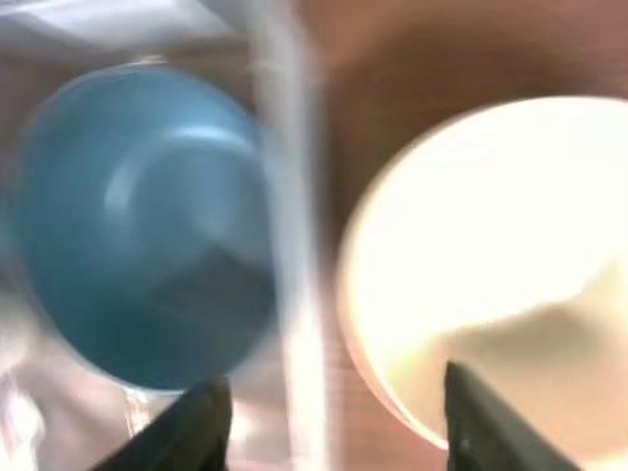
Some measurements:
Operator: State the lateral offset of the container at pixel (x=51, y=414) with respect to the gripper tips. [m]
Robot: With respect to the gripper tips, the lateral displacement of the container at pixel (x=51, y=414) is 0.234 m left.
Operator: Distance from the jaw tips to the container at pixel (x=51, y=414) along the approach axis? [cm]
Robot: The forward distance from the fingertips along the gripper's axis to the container at pixel (x=51, y=414) is 18.7 cm.
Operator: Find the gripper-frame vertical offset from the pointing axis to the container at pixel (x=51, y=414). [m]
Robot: In the gripper's own frame, the vertical correction needed to align with the container at pixel (x=51, y=414) is 0.216 m down.
